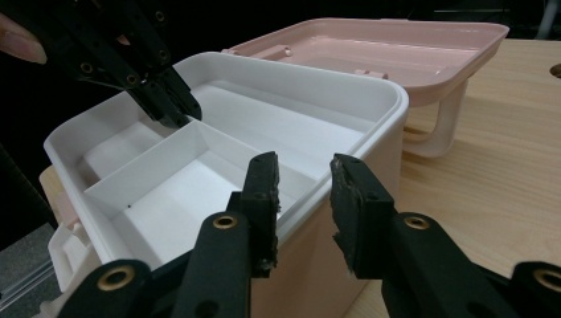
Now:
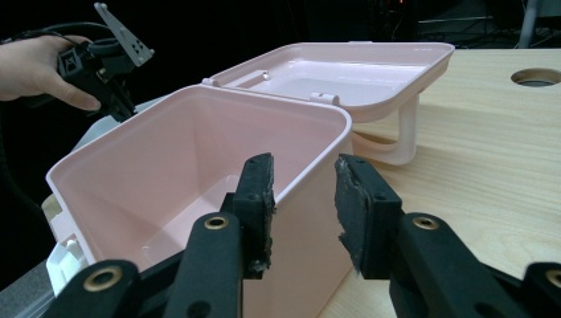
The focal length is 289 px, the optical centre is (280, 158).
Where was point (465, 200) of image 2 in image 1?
[502, 199]
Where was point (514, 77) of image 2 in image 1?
[552, 70]
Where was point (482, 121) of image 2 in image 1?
[518, 115]
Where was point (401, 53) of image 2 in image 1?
[442, 35]
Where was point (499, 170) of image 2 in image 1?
[540, 169]
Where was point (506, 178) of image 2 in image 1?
[548, 178]
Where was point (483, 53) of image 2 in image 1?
[517, 43]
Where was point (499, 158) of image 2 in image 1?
[540, 156]
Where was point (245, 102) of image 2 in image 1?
[272, 76]
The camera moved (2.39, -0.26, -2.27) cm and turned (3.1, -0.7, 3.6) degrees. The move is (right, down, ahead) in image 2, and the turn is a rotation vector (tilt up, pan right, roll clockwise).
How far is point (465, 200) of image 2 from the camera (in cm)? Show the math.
Same point in image 1: (502, 199)
Lens distortion: small
With the camera's turn undone = (502, 199) rotated by (-3.1, 0.7, -3.6) degrees = (512, 201)
Shift in x = 512 - 465 = 47 px
Pixels from centre = 512 - 280 = 232 px
Depth = (focal length * move right - pixels from centre * move ahead) / shift = (289 * 2.39 - 232 * (-2.27)) / 47 = (690.71 - (-526.64)) / 47 = 1217.35 / 47 = 25.9 cm
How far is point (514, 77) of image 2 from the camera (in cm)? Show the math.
Same point in image 1: (552, 70)
Lens distortion: small
With the camera's turn undone = (552, 70) rotated by (-3.1, 0.7, -3.6) degrees = (549, 69)
Shift in x = 549 - 514 = 35 px
Pixels from centre = 549 - 280 = 269 px
Depth = (focal length * move right - pixels from centre * move ahead) / shift = (289 * 2.39 - 269 * (-2.27)) / 35 = (690.71 - (-610.63)) / 35 = 1301.34 / 35 = 37.2 cm
